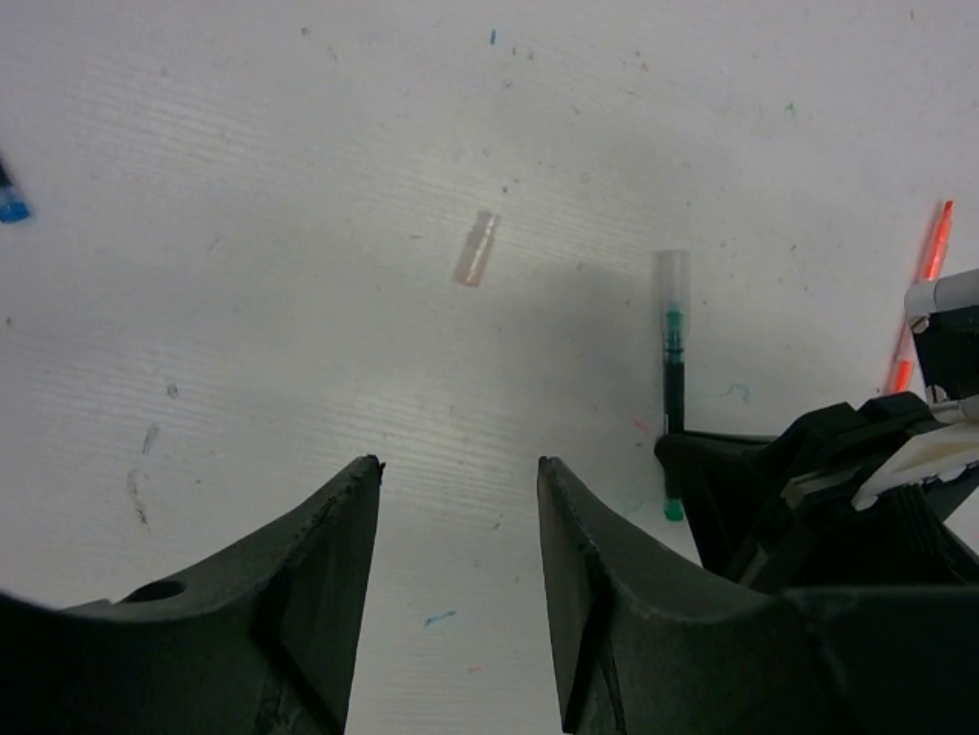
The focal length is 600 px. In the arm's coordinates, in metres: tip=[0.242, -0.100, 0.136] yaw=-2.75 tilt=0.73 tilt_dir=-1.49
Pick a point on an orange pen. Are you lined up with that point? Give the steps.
Orange pen: at (929, 268)
Where the gripper would land if lowered straight down: (403, 383)
Gap right in the picture ≈ 0.306 m
Gap up in the picture ≈ 0.053 m
Picture right, in the arm's axes = (cos(yaw), sin(yaw)) = (cos(-2.75), sin(-2.75)) = (-0.924, -0.382)
Picture up, in the arm's axes = (-sin(yaw), cos(yaw)) = (0.382, -0.924)
Move = gap right * picture right + gap up * picture up = 0.306 * (-0.924, -0.382) + 0.053 * (0.382, -0.924) = (-0.262, -0.166) m
New position = tip + move = (0.242, -0.100) + (-0.262, -0.166) = (-0.020, -0.266) m
Length of the move = sqrt((-0.262)^2 + (-0.166)^2) = 0.310 m
Lined up (within 0.02 m)? 0.310 >= 0.02, so no
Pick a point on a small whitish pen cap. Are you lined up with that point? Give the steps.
Small whitish pen cap: at (670, 261)
Where the gripper would land if lowered straight down: (403, 383)
Gap right in the picture ≈ 0.134 m
Gap up in the picture ≈ 0.055 m
Picture right, in the arm's axes = (cos(yaw), sin(yaw)) = (cos(-2.75), sin(-2.75)) = (-0.924, -0.382)
Picture up, in the arm's axes = (-sin(yaw), cos(yaw)) = (0.382, -0.924)
Move = gap right * picture right + gap up * picture up = 0.134 * (-0.924, -0.382) + 0.055 * (0.382, -0.924) = (-0.103, -0.102) m
New position = tip + move = (0.242, -0.100) + (-0.103, -0.102) = (0.139, -0.202) m
Length of the move = sqrt((-0.103)^2 + (-0.102)^2) = 0.145 m
Lined up (within 0.02 m)? 0.145 >= 0.02, so no
